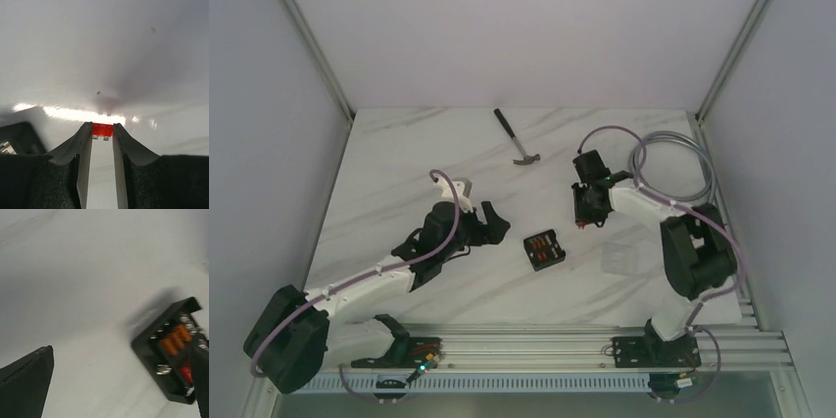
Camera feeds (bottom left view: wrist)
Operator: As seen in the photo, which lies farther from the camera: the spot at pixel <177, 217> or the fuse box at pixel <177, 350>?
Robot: The spot at pixel <177, 217>.
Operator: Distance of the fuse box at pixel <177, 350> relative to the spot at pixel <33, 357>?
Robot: Around 0.173 meters.
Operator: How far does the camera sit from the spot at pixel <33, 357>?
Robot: Around 0.125 meters.
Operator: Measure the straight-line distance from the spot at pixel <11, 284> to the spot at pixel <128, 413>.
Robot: Around 0.167 meters.
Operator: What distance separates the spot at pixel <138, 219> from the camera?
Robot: Around 0.307 meters.
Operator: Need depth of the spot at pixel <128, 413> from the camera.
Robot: Around 0.256 meters.
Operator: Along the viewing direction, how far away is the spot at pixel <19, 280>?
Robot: Around 0.238 meters.
